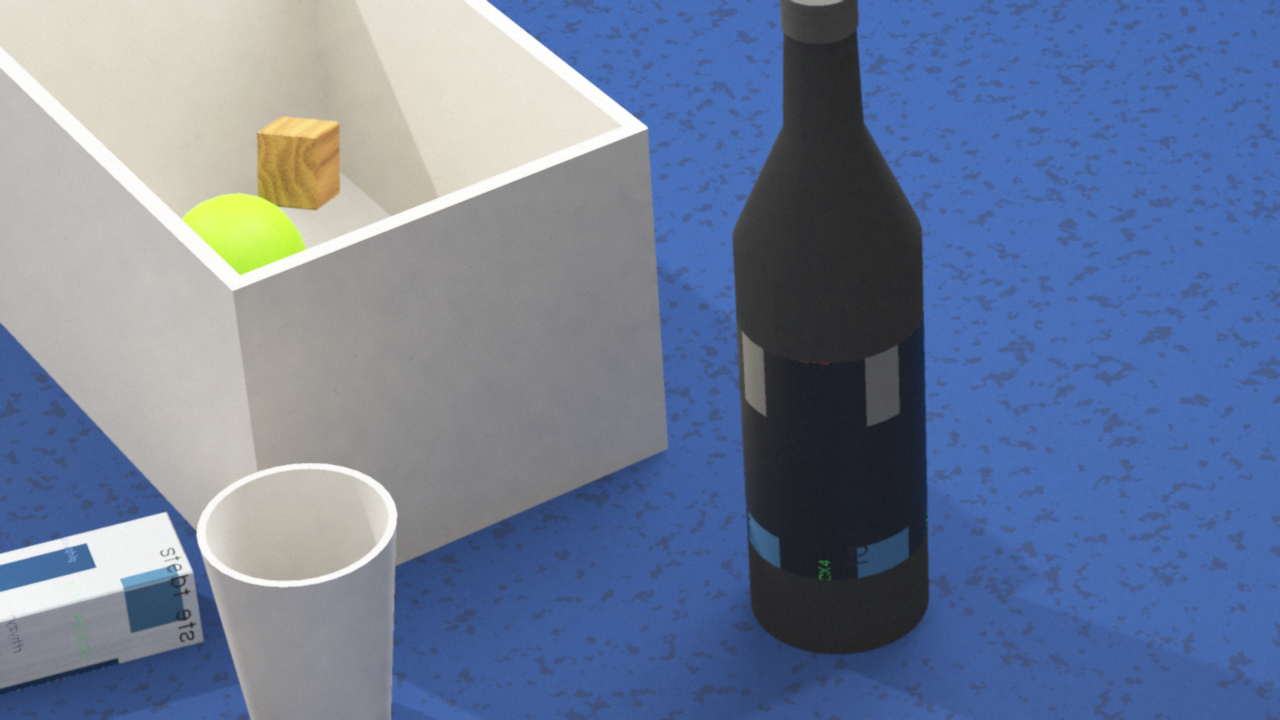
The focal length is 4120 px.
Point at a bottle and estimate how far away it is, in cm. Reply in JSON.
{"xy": [831, 362], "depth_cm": 163.8}
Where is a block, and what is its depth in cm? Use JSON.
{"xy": [299, 162], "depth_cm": 186.6}
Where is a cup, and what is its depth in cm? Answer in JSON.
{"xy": [310, 622], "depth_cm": 162.5}
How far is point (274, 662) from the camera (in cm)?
164.2
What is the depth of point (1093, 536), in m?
1.780
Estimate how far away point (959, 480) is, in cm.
181.8
